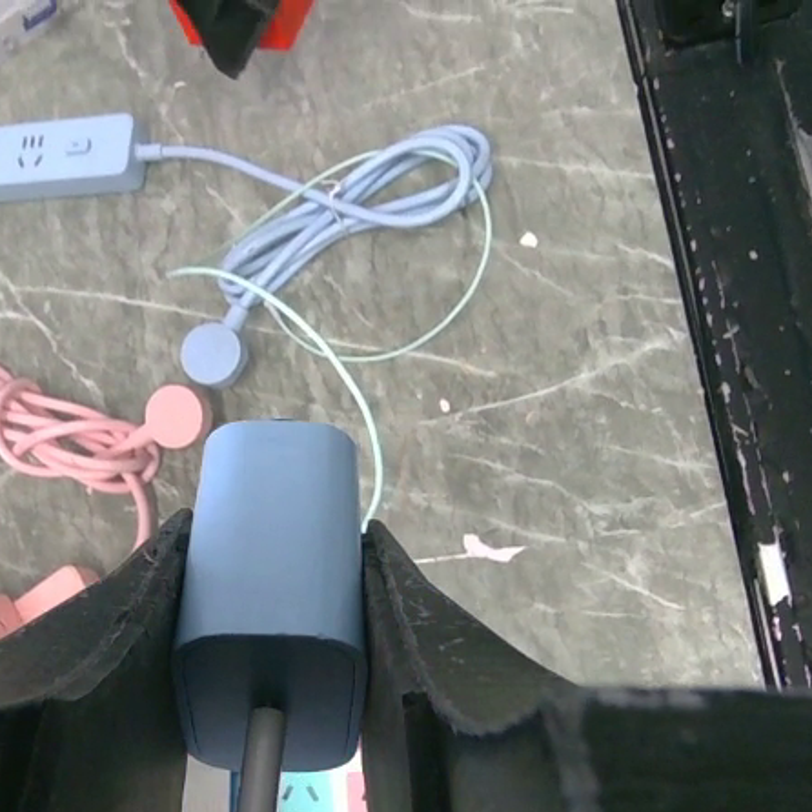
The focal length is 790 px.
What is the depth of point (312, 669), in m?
0.107
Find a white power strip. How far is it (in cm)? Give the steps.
Position in the image: (42, 159)
Opposite edges: (21, 125), (28, 199)
Apparent size = sqrt((28 - 21)^2 + (199 - 125)^2) = 74 px
Actual size ≈ 4.9 cm
Distance from the camera = focal length * actual size / apparent size = 790 * 4.9 / 74 = 52.3 cm
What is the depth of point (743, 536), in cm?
39.1
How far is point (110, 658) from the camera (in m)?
0.086
